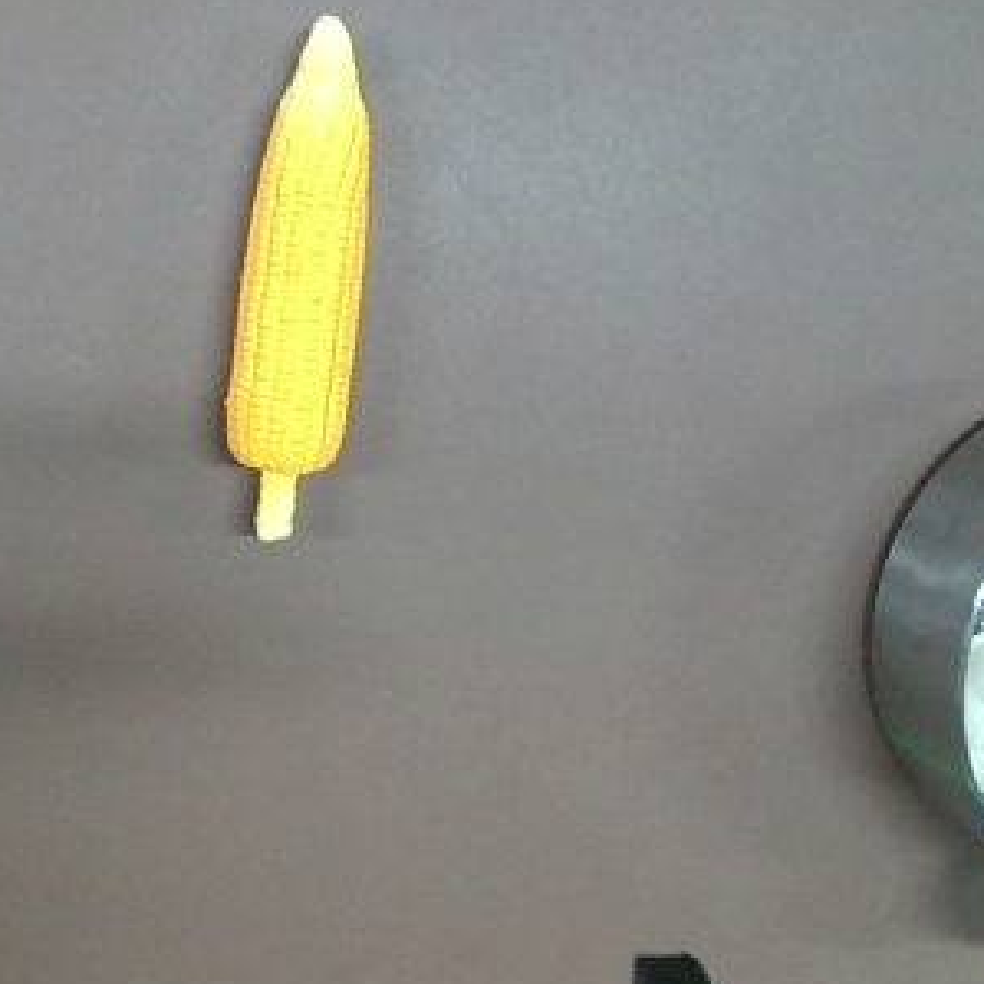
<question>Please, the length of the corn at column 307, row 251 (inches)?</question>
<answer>It comes to about 8.3in.</answer>
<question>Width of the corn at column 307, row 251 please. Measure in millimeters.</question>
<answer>About 46mm.</answer>
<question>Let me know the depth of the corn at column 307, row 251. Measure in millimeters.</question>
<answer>Roughly 501mm.</answer>
